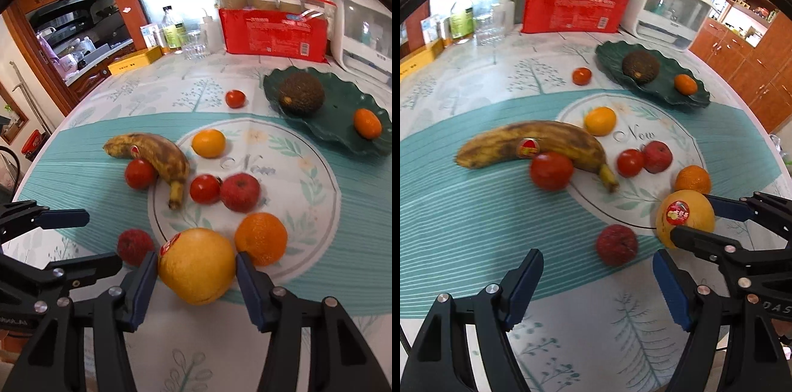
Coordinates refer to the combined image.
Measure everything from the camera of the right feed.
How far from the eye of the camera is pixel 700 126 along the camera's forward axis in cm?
26.5

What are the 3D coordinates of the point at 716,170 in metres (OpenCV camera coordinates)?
(0.176, -0.039, 0.228)

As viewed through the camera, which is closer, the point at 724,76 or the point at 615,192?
the point at 615,192

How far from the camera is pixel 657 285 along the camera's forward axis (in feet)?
0.480

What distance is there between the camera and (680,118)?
25.6 centimetres

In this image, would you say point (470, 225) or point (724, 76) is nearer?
point (470, 225)

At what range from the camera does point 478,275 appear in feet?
0.387

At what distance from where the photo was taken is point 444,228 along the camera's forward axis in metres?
0.124

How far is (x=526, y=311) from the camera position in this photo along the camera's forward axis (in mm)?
116

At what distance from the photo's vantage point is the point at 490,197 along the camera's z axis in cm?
14.6

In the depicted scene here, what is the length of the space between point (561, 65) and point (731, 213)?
32.2 cm

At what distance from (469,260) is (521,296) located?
0.086 m

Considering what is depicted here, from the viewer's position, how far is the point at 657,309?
137 mm

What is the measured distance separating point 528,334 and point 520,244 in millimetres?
75

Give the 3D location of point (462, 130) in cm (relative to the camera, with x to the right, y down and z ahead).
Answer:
(-15.7, -7.9, 16.7)

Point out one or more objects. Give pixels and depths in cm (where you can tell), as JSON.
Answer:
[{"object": "yellow box", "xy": [410, 66]}, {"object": "dark red apple", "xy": [616, 244], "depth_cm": 12.9}, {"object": "white appliance", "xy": [669, 21]}, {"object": "small orange", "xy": [685, 84], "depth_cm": 26.6}, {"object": "brown-spotted banana", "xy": [534, 145], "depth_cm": 14.7}, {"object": "dark green leaf plate", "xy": [657, 88], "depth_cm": 27.0}]

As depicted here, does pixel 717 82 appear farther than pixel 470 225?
Yes

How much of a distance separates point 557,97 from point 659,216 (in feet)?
0.623
